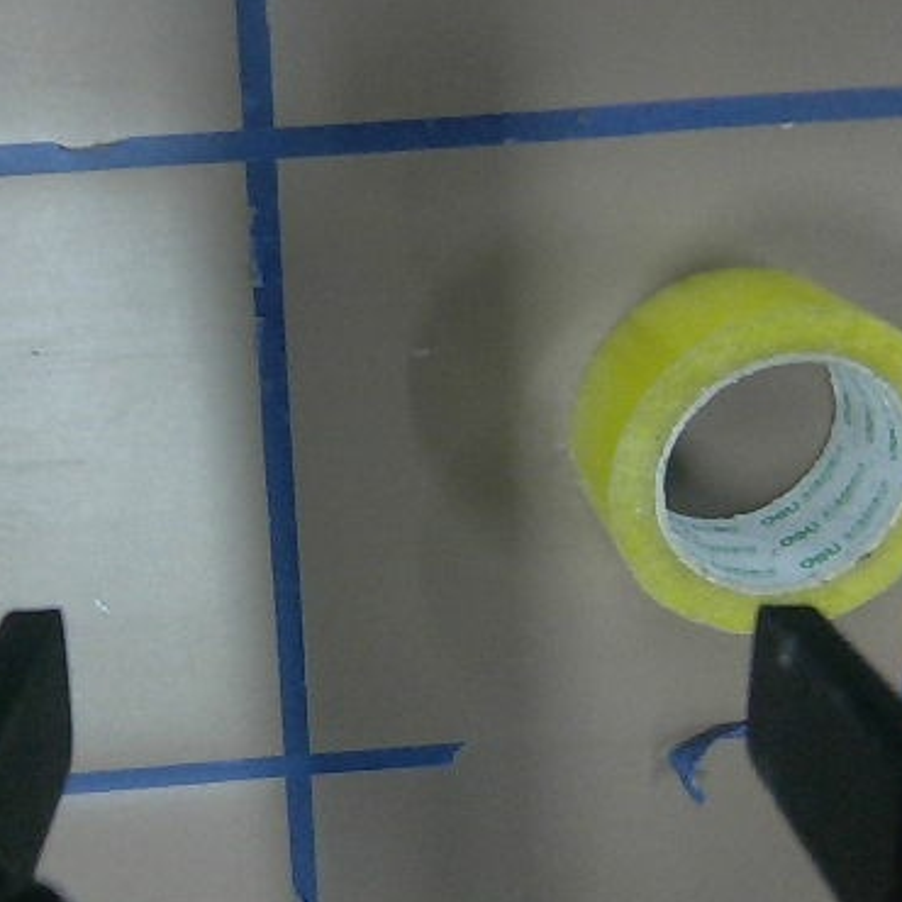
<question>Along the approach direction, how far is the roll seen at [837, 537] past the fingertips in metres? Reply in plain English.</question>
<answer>The fingertips would draw even with the roll after a forward move of 0.211 meters.</answer>
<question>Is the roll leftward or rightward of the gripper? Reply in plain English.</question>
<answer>Relative to the gripper, the roll is on the right.</answer>
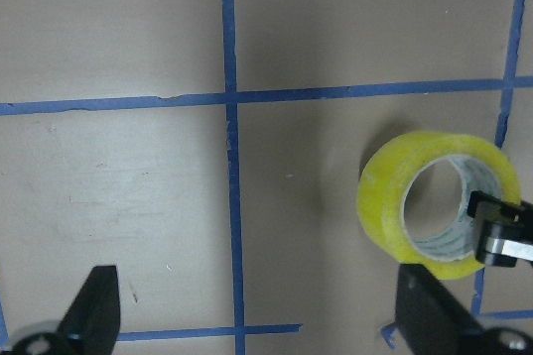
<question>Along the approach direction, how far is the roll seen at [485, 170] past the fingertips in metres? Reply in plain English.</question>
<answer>The fingertips would draw even with the roll after a forward move of 0.198 meters.</answer>
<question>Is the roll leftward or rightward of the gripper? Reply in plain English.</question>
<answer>Relative to the gripper, the roll is on the right.</answer>
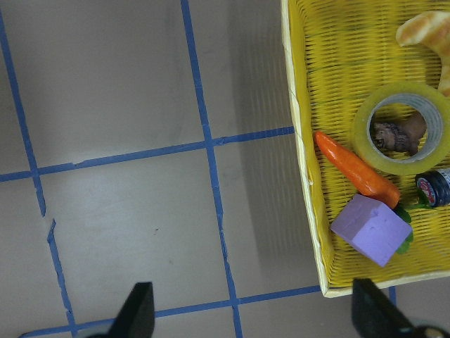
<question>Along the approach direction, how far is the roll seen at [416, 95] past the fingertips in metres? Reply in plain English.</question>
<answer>The fingertips would draw even with the roll after a forward move of 0.233 meters.</answer>
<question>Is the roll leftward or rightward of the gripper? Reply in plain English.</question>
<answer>Relative to the gripper, the roll is on the right.</answer>
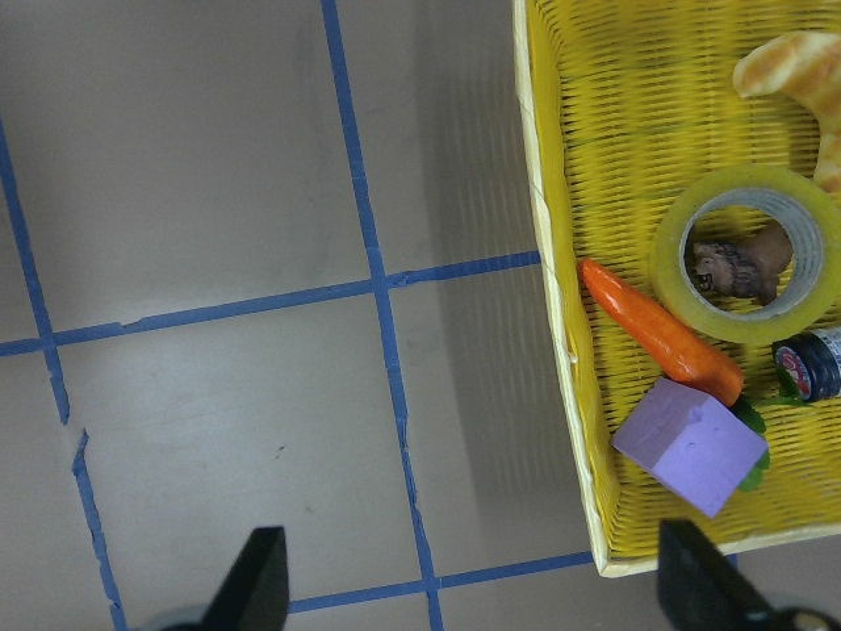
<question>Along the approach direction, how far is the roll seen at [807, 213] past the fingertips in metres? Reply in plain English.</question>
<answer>The fingertips would draw even with the roll after a forward move of 0.218 meters.</answer>
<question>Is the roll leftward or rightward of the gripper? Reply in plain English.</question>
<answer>Relative to the gripper, the roll is on the right.</answer>
